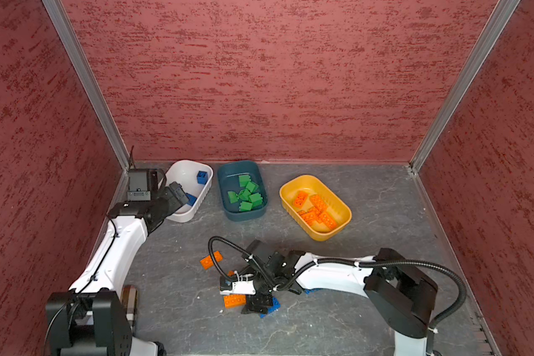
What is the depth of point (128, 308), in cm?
83.9
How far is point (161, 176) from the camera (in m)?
0.72
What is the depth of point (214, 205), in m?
1.11
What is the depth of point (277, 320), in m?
0.86
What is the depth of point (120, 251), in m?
0.52
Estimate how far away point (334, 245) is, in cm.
100.4
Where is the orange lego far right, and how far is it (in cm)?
(321, 205), 108.0 cm
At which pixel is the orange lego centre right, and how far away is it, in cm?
(311, 219), 104.5 cm
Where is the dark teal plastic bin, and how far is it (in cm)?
(244, 197), 110.4 cm
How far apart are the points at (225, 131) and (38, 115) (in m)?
0.58
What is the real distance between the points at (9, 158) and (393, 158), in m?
1.26
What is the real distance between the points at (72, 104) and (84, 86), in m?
0.09
